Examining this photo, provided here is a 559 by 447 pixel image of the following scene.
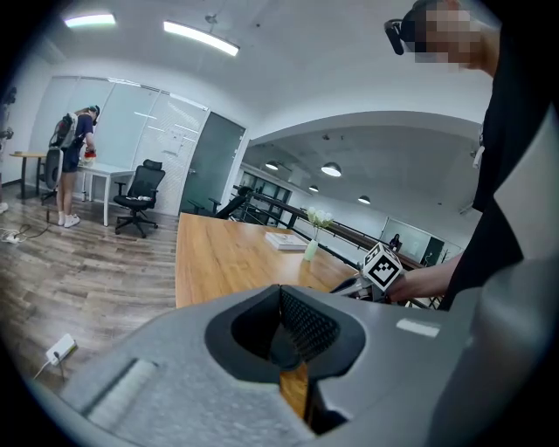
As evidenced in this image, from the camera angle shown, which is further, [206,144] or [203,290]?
[206,144]

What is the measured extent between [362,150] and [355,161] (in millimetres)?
653

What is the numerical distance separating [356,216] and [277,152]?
4306 millimetres

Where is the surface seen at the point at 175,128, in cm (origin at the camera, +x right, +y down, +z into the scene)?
(-202.4, -183.1, 187.2)

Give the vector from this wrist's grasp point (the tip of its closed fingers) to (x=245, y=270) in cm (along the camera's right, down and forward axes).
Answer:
(-13.1, 12.9, 35.6)

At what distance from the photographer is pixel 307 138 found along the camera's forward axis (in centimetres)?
355.9

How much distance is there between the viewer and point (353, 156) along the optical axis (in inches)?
135.20

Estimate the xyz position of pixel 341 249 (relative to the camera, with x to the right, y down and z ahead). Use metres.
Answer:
(3.173, 1.404, 6.179)

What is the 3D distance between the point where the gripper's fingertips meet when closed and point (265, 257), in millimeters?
515

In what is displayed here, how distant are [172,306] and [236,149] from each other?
10.211ft

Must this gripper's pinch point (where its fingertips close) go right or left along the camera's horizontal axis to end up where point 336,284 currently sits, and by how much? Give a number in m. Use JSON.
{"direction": "right", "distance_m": 0.274}

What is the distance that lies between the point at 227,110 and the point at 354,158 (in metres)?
3.69

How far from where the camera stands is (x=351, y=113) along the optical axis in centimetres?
108.9

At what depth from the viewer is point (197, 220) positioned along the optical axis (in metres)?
0.72

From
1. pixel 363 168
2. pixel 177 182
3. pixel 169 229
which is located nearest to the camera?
pixel 169 229

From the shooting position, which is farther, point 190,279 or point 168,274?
point 168,274

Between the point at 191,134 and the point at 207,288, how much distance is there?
3.09m

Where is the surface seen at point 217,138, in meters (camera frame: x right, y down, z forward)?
(-1.354, -1.826, 2.452)

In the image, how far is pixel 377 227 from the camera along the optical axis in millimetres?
4694

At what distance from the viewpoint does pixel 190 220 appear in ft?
2.24

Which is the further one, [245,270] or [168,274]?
[168,274]

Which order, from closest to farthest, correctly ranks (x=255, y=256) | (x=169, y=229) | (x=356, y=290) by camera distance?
(x=356, y=290)
(x=255, y=256)
(x=169, y=229)

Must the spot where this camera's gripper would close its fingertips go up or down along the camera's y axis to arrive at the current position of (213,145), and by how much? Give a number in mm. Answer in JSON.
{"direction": "up", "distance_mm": 1717}

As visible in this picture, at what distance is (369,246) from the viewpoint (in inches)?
30.97

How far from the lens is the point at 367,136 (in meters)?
2.43

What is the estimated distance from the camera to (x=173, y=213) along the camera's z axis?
241.7 cm

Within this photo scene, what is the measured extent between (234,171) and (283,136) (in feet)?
4.55
